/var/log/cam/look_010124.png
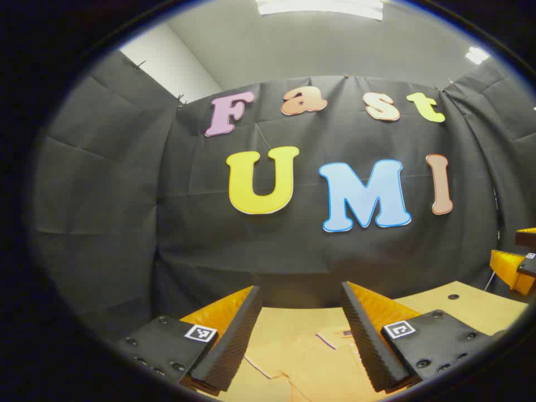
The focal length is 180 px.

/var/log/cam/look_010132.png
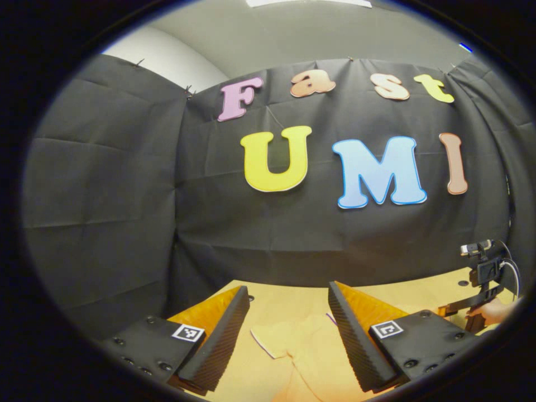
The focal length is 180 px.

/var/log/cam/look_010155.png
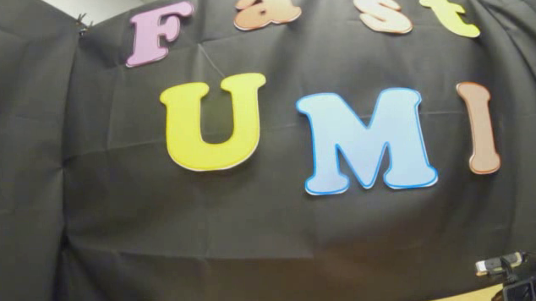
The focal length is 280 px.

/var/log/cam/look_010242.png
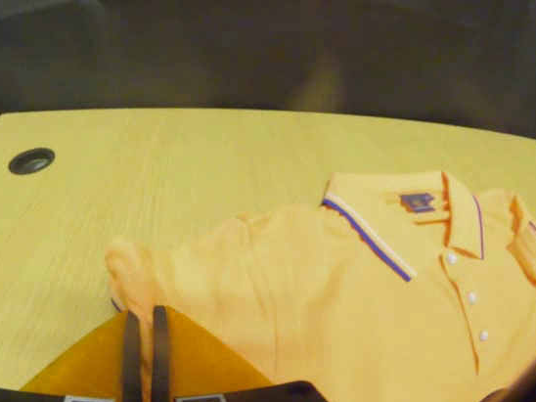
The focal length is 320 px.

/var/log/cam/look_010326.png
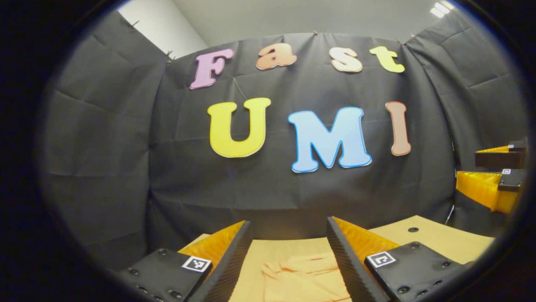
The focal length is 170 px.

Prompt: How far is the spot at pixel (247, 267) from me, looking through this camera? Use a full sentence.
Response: The estimated depth of the spot at pixel (247, 267) from the camera is 431 mm.

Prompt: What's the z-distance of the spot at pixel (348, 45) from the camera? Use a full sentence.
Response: Measured from the camera, the spot at pixel (348, 45) is 728 mm away.

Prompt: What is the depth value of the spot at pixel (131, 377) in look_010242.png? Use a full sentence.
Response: Along the camera's viewing axis, the spot at pixel (131, 377) in look_010242.png is 77 mm out.

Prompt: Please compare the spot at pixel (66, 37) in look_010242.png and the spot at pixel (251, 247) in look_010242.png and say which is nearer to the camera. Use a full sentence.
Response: Measured from the camera, the closer of the spot at pixel (66, 37) in look_010242.png and the spot at pixel (251, 247) in look_010242.png is the spot at pixel (251, 247) in look_010242.png.

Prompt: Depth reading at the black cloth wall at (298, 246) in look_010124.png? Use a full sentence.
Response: Seen from the camera, the black cloth wall at (298, 246) in look_010124.png lies at a depth of 678 mm.

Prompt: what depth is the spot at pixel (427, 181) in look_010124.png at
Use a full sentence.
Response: The camera sees the spot at pixel (427, 181) in look_010124.png at a depth of 555 mm.

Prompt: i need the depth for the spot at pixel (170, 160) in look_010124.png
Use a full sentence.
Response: Measured from the camera, the spot at pixel (170, 160) in look_010124.png is 958 mm away.

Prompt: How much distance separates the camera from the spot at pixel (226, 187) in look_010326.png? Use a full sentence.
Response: Measured from the camera, the spot at pixel (226, 187) in look_010326.png is 757 mm away.

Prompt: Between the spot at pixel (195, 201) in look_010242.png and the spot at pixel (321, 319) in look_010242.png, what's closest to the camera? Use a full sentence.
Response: Between the spot at pixel (195, 201) in look_010242.png and the spot at pixel (321, 319) in look_010242.png, the one closer to the camera is the spot at pixel (321, 319) in look_010242.png.

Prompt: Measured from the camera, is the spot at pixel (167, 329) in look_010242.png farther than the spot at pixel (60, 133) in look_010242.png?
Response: No

